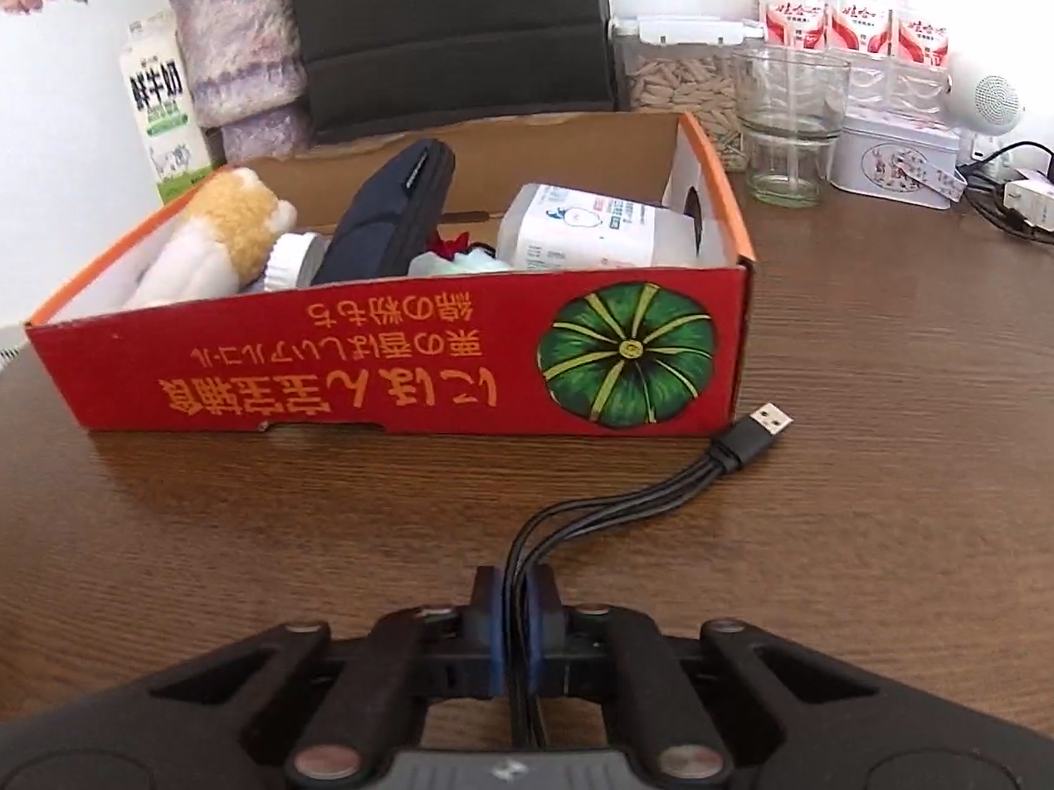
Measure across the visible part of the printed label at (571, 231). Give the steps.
Physical size ≈ 5.6 cm
Endpoints: (521, 225), (654, 241)
Size in pixels = sqrt((654 - 521)^2 + (241 - 225)^2) = 134 px
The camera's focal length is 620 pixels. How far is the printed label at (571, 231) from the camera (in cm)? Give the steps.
Distance from the camera = focal length * physical size / size in pixels = 620 * 5.6 / 134 = 25.9 cm
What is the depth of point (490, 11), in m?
0.388
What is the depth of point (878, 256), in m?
0.320
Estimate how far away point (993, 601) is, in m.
0.147
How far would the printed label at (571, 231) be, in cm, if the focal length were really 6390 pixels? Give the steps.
Distance from the camera = focal length * physical size / size in pixels = 6390 * 5.6 / 134 = 267.0 cm
